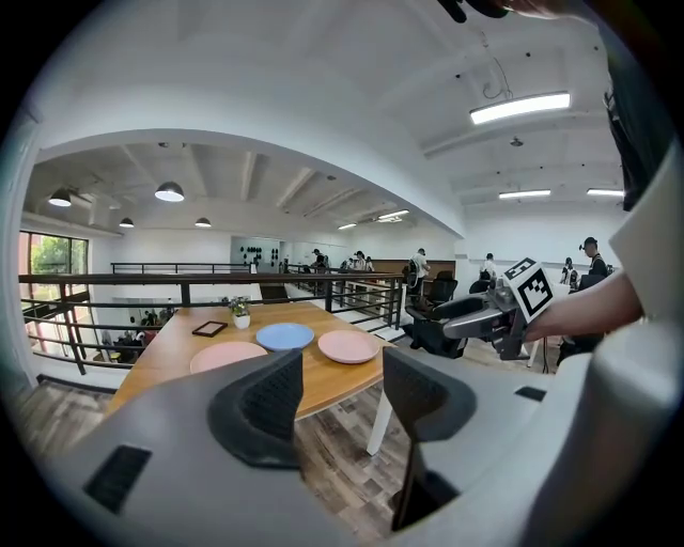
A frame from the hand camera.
extra camera distance pixel (215, 239) compared to pixel (421, 194)	2.17m
depth of pixel (438, 212)	2.94m
pixel (421, 194) distance from pixel (215, 239)	6.22m
depth to pixel (405, 400)	0.07m
pixel (220, 163) depth from viewpoint	2.91m
nearer item, pixel (239, 193) vs pixel (444, 340)	pixel (444, 340)
d(pixel (438, 212), pixel (239, 193))	5.74m
